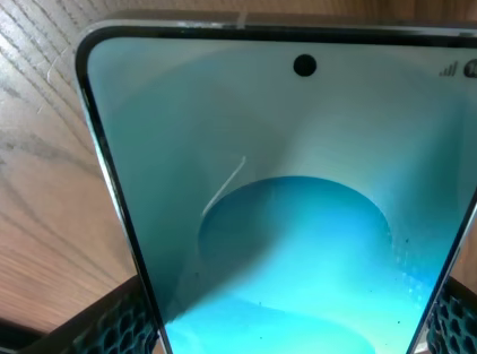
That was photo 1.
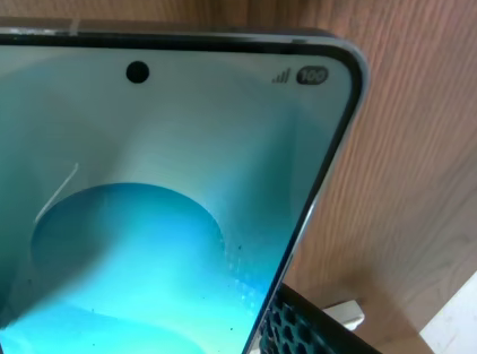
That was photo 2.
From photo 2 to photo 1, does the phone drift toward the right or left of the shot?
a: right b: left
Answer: a
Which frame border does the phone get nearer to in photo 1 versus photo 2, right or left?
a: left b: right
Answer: b
